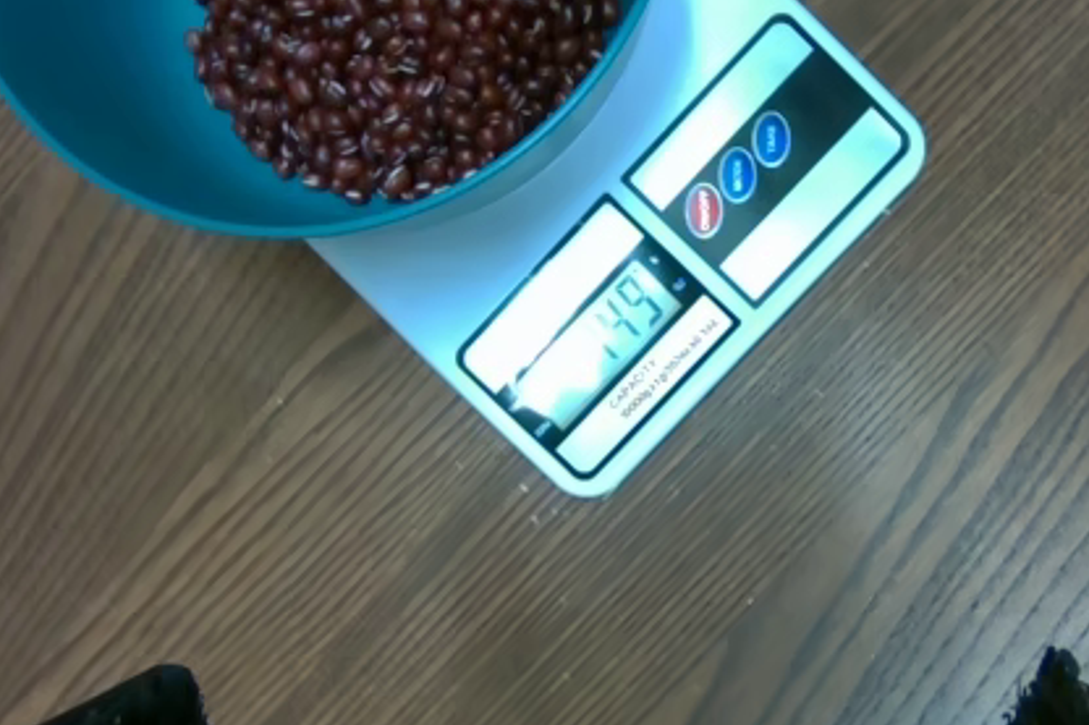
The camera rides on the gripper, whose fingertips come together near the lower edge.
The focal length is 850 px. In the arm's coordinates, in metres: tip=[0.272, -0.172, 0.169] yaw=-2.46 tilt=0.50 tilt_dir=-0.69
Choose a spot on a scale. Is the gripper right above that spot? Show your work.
Scale: pixel (794, 166)
Where the gripper would land: (683, 541)
Offset right in the picture ≈ 0.034 m
Offset up in the picture ≈ 0.113 m
Picture right, in the arm's axes = (cos(yaw), sin(yaw)) = (cos(-2.46), sin(-2.46)) = (-0.777, -0.630)
Picture up, in the arm's axes = (-sin(yaw), cos(yaw)) = (0.630, -0.777)
Move = offset right × picture right + offset up × picture up = 0.034 × (-0.777, -0.630) + 0.113 × (0.630, -0.777) = (0.045, -0.109) m
Target = tip + move = (0.272, -0.172) + (0.045, -0.109) = (0.317, -0.281) m
Length of the move = √(0.045² + (-0.109)²) = 0.118 m
Lined up (within 0.02 m)? 0.118 ≥ 0.02, so no
